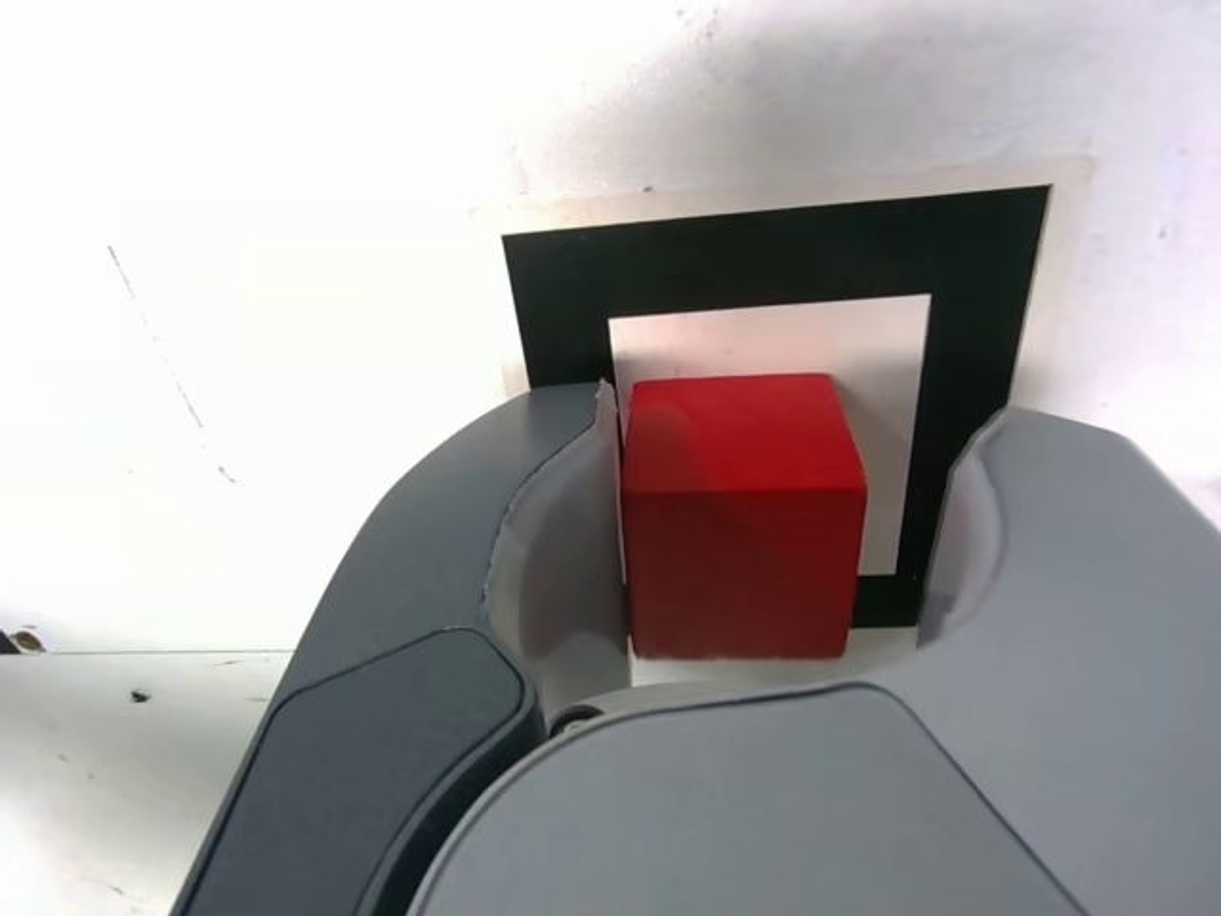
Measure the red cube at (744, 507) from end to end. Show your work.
True size: about 5.4 cm
Opposite edges: (744, 376), (744, 657)
Apparent size = 657 - 376 = 281 px
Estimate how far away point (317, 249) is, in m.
0.14
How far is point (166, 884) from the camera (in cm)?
29.4
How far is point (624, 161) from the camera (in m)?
0.13
